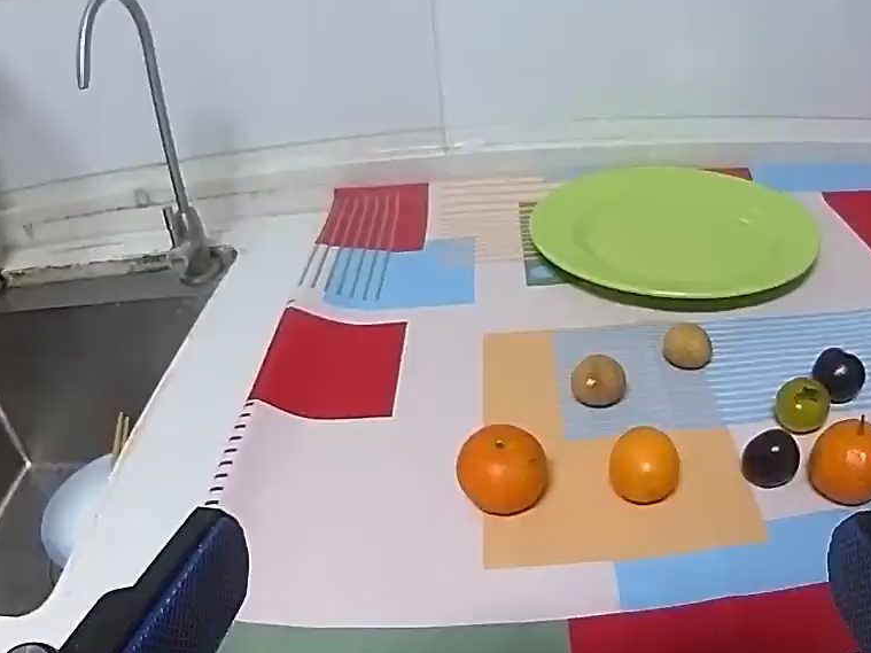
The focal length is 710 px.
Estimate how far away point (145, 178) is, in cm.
59.9
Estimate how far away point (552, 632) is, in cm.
25.6
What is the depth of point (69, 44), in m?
0.523
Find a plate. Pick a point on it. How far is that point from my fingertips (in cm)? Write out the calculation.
Where the fingertips would meet: pixel (536, 497), depth ≈ 13.1 cm
Plate: pixel (645, 232), depth ≈ 53.5 cm
Forward = object depth - fingertip depth = 53.5 - 13.1 = 40.4 cm
Right of the fingertips ≈ 8.3 cm
Down from the fingertips ≈ -9.8 cm
Distance = √(forward² + right² + down²) = √(40.4² + 8.3² + (-9.8)²) = 42.4 cm
